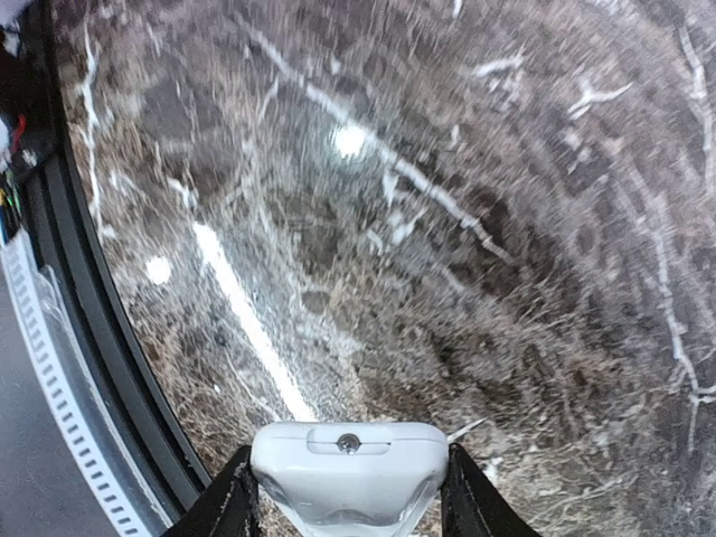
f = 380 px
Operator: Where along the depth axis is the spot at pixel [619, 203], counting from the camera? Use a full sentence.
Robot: The depth of the spot at pixel [619, 203] is 209 mm.
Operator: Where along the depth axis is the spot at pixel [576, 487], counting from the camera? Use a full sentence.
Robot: The depth of the spot at pixel [576, 487] is 198 mm.
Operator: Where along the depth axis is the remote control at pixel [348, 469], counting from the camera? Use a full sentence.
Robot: The depth of the remote control at pixel [348, 469] is 77 mm.
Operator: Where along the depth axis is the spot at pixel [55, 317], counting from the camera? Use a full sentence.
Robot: The depth of the spot at pixel [55, 317] is 248 mm.
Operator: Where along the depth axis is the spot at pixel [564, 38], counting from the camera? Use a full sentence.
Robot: The depth of the spot at pixel [564, 38] is 221 mm.
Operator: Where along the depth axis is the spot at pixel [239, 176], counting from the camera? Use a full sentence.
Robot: The depth of the spot at pixel [239, 176] is 240 mm.
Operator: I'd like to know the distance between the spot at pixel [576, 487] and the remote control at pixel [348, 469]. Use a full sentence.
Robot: The spot at pixel [576, 487] and the remote control at pixel [348, 469] are 222 mm apart.
